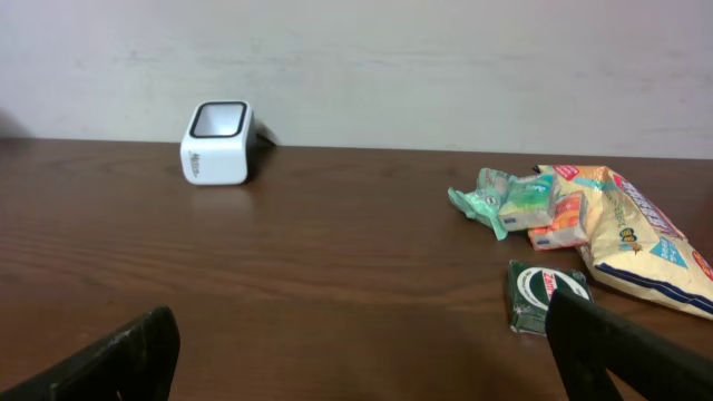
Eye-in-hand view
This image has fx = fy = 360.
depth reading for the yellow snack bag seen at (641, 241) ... 31.3 centimeters
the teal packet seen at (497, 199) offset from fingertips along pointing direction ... 31.0 centimeters
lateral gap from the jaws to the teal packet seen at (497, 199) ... 16.5 centimeters right
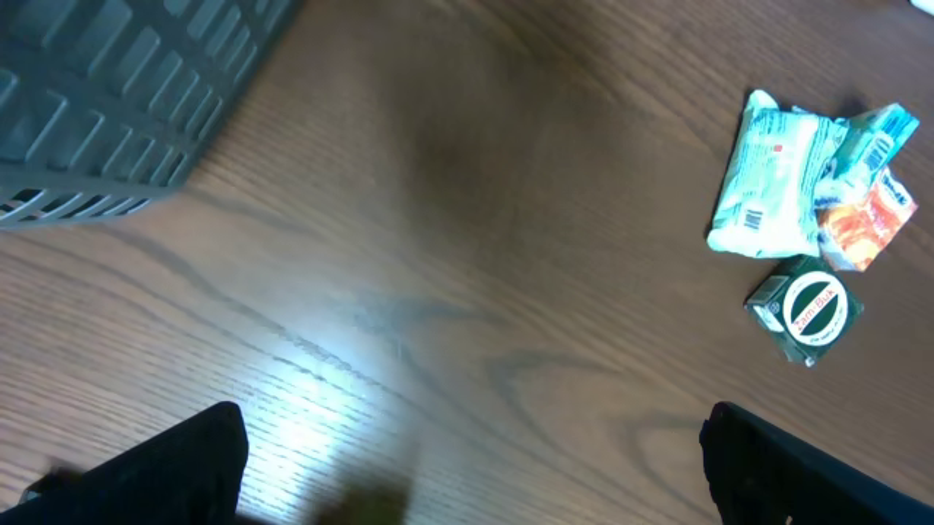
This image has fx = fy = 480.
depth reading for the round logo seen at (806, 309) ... 35.3 centimeters
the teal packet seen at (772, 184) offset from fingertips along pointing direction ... 26.2 centimeters
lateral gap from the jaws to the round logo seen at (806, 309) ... 25.2 centimeters right
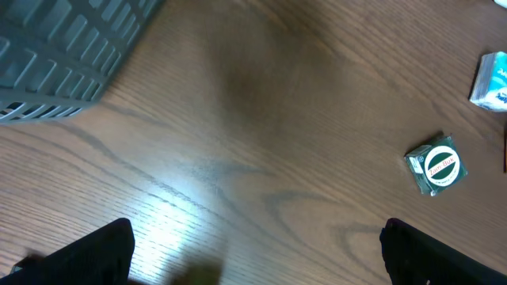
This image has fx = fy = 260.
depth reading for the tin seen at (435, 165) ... 35.1 centimeters
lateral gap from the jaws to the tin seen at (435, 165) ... 24.8 centimeters right
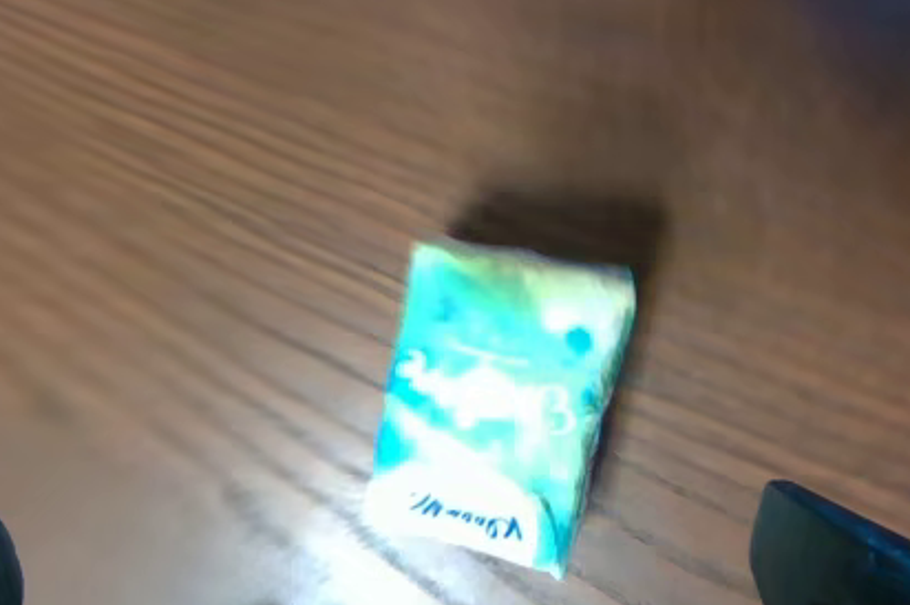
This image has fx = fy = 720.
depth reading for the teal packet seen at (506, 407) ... 16.4 centimeters
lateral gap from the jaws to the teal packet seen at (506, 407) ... 3.2 centimeters right
